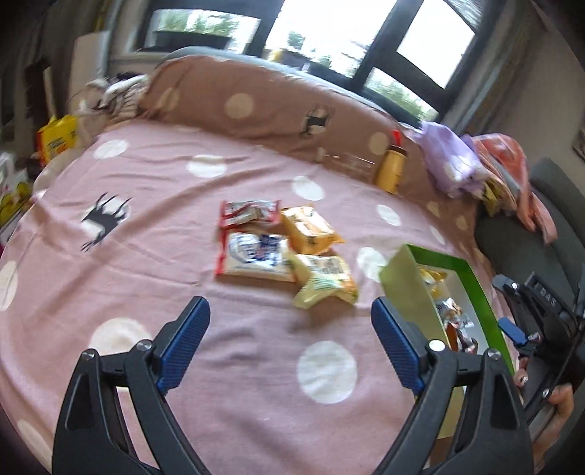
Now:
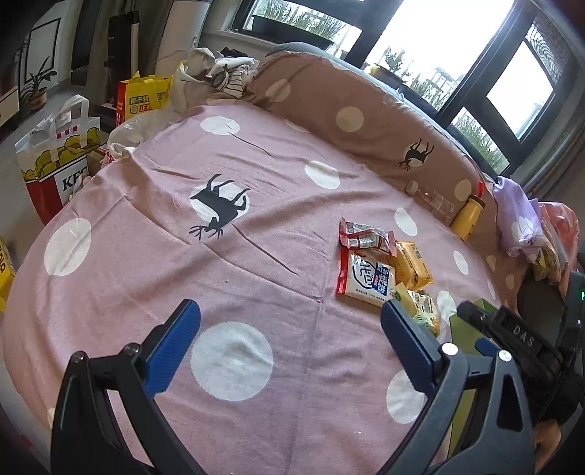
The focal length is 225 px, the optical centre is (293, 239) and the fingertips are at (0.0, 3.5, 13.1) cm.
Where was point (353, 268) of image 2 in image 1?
[230, 246]
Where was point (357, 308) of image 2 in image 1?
[244, 286]
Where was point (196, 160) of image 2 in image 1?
[87, 187]
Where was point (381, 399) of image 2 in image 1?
[292, 379]
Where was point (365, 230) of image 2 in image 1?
[245, 206]
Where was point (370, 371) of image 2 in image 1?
[268, 349]
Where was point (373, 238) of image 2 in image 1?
[251, 211]
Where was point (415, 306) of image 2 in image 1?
[309, 269]
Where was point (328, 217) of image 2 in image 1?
[208, 204]
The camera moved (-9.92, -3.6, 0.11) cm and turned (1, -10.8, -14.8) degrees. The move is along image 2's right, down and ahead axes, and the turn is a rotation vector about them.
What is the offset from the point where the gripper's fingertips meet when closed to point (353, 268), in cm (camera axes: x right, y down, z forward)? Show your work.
In image 1: (230, 246)
Lens distortion: small
With the camera's turn undone = (230, 246) rotated by (-1, 10.8, 14.8) degrees = (273, 239)
Parallax in x = 273 − 353 = -80 px
Pixels from centre = 273 − 293 = -20 px
Depth = (focal length × move right − pixels from centre × move ahead) ÷ parallax = (225 × (-9.92) − (-20) × 0.11) ÷ (-80) = (-2232 − (-2.2)) ÷ (-80) = -2229.8 ÷ (-80) = 27.9 cm
Right of the camera ≈ 7.7 cm
Down from the camera ≈ 3.8 cm
Offset = (right, down, depth) − fingertips = (7.7, 3.8, 27.9) − (0.0, 3.5, 13.1) = (7.7, 0.3, 14.8) cm
Between the fingers? no
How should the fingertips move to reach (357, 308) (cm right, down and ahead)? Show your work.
In image 1: (244, 286)
Lens distortion: too large to triangulate
Estimated depth ≈ 25.1 cm
Right of the camera ≈ 7.7 cm
Down from the camera ≈ 8.3 cm
Offset = (right, down, depth) − fingertips = (7.7, 8.3, 25.1) − (0.0, 3.5, 13.1) = (7.7, 4.8, 12.0) cm
Between the fingers? no
